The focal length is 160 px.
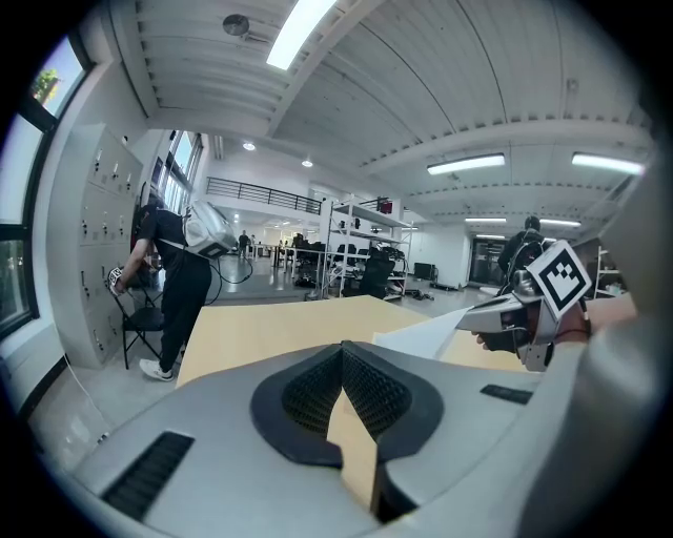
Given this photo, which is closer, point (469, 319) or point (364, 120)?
point (469, 319)

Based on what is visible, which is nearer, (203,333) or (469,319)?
(469,319)

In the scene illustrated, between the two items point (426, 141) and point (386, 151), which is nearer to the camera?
point (426, 141)

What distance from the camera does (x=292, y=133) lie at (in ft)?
6.41

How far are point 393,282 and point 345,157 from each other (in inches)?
113.12

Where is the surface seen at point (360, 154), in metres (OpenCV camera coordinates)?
(0.380, -1.987, 2.444)

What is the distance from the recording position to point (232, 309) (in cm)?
58.3

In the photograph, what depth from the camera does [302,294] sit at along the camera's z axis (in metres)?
2.53

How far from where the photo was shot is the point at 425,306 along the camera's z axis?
3.25 m

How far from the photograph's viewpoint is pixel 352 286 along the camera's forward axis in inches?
102.40

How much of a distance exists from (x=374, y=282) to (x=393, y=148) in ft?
7.07

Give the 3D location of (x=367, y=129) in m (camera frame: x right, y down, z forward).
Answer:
(0.402, -1.919, 1.781)

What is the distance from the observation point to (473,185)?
100.12 inches

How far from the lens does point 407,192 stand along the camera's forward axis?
12.097 feet

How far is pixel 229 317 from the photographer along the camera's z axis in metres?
0.52

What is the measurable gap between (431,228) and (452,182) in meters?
2.59

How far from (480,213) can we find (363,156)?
4196 mm
